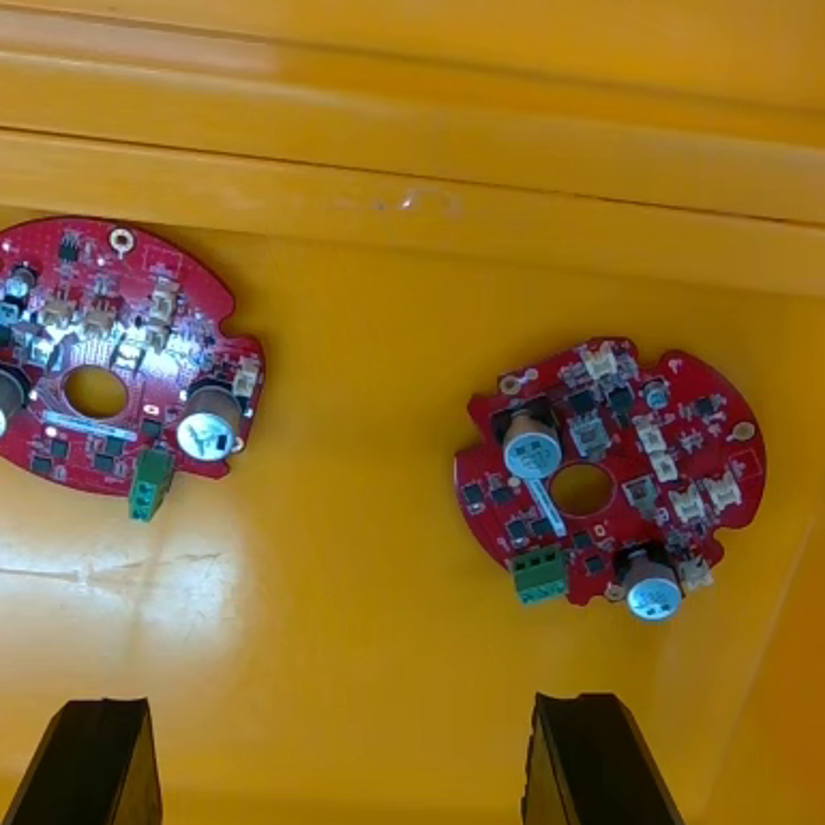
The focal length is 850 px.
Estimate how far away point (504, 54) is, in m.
0.22
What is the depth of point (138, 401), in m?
0.25
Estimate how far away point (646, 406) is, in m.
0.24
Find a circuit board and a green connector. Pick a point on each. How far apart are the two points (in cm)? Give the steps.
Circuit board: pixel (673, 455), depth ≈ 24.8 cm
Green connector: pixel (153, 478), depth ≈ 24.7 cm
Gap in the image plane ≈ 15.4 cm
Depth gap = 24.8 - 24.7 = 0.1 cm
Total distance = sqrt(gap in the image plane^2 + depth gap^2) = sqrt(15.4^2 + 0.1^2) = 15.4 cm
